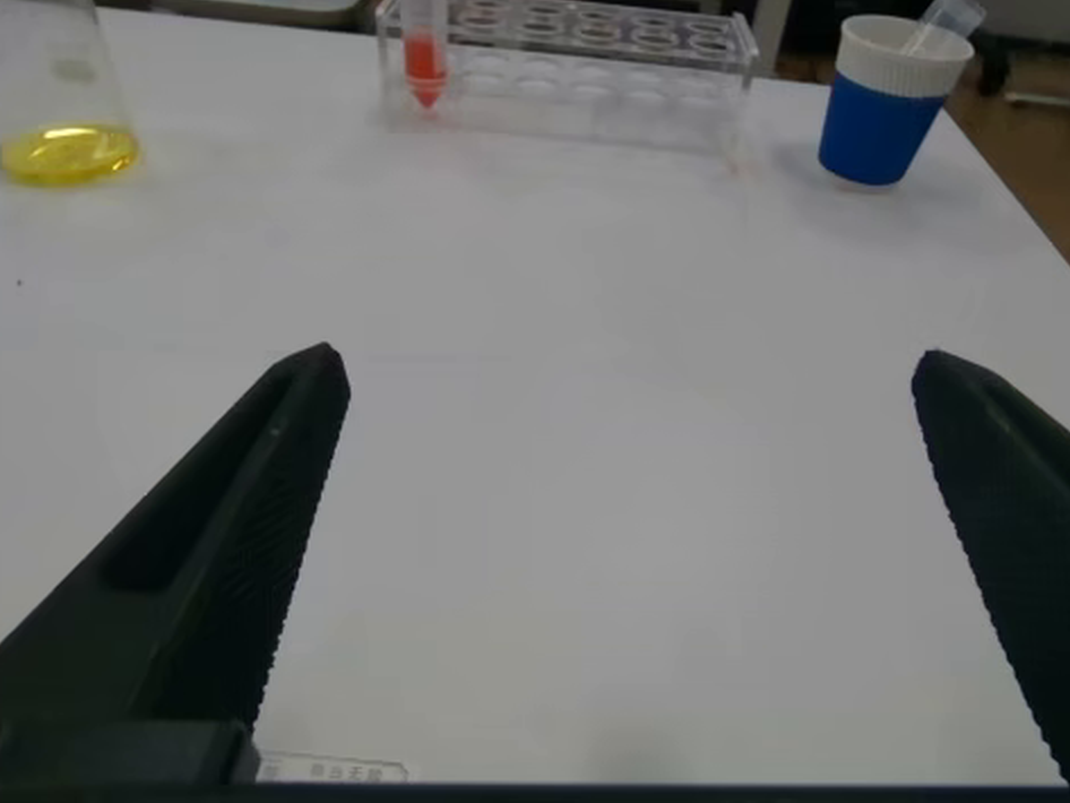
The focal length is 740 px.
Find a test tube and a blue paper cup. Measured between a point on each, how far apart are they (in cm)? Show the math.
Test tube: at (428, 66), depth: about 47.2 cm
Blue paper cup: at (890, 87), depth: about 43.4 cm
Gap across the image: about 28.4 cm
Depth gap = 47.2 - 43.4 = 3.8 cm
Total distance = sqrt(gap across the image^2 + depth gap^2) = sqrt(28.4^2 + 3.8^2) = 28.7 cm
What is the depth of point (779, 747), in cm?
22.3
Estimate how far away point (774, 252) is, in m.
0.43
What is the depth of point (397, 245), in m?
0.40
